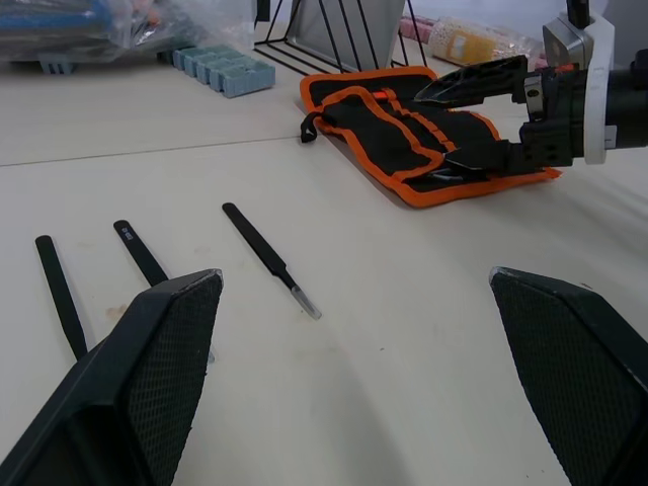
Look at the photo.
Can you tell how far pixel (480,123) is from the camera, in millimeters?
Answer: Somewhere near 379 millimeters.
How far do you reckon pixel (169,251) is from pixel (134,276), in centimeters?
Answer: It's about 2.5 centimeters.
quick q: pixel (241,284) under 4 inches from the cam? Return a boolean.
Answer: false
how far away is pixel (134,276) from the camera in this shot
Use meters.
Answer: 0.210 meters, roughly.
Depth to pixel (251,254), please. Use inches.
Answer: Its depth is about 9.2 inches.
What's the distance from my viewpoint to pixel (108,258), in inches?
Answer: Roughly 8.6 inches from the viewpoint.
